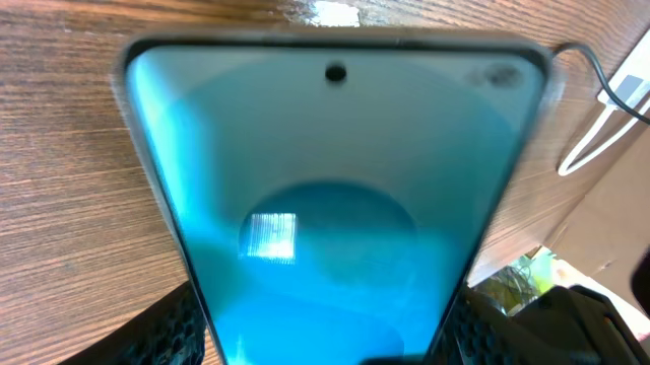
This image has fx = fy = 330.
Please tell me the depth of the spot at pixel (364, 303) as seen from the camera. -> Somewhere near 0.080 m.
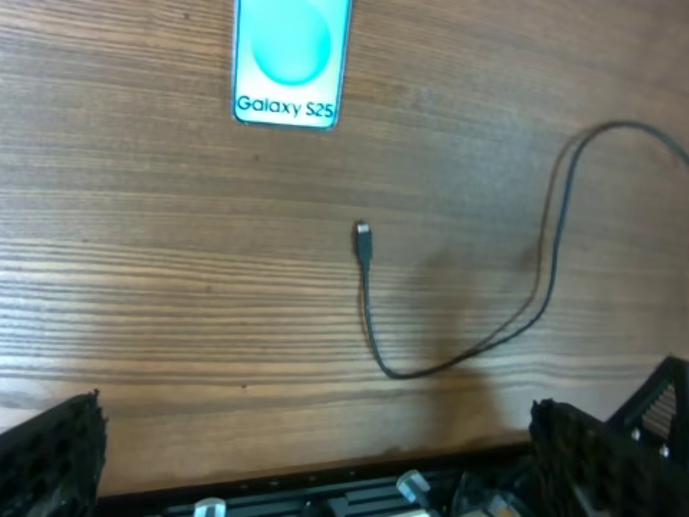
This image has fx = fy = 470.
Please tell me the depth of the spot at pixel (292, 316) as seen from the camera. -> Somewhere near 0.372 m.
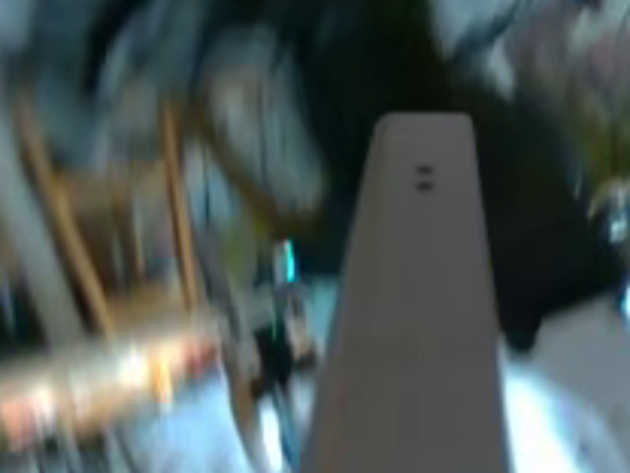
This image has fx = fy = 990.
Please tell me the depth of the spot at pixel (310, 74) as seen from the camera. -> Somewhere near 0.372 m.
